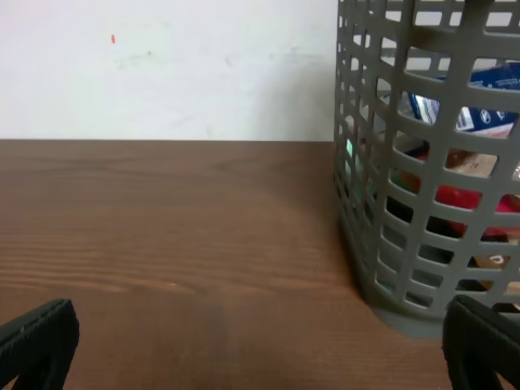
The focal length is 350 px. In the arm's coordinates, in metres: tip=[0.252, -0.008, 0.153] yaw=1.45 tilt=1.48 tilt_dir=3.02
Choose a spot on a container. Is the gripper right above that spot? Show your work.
Container: pixel (457, 163)
Where the gripper would land: below the image
Offset right in the image ≈ 0.125 m
Offset up in the image ≈ 0.119 m
Image right, in the arm's axes = (cos(yaw), sin(yaw)) = (cos(1.45), sin(1.45)) = (0.121, 0.993)
Image up, in the arm's axes = (-sin(yaw), cos(yaw)) = (-0.993, 0.121)
Move = offset right × image right + offset up × image up = 0.125 × (0.121, 0.993) + 0.119 × (-0.993, 0.121) = (-0.103, 0.139) m
Goal = tip + move = (0.252, -0.008) + (-0.103, 0.139) = (0.149, 0.131) m
Distance to move = √((-0.103)² + 0.139²) = 0.173 m
Lined up (within 0.02 m)? 0.173 ≥ 0.02, so no
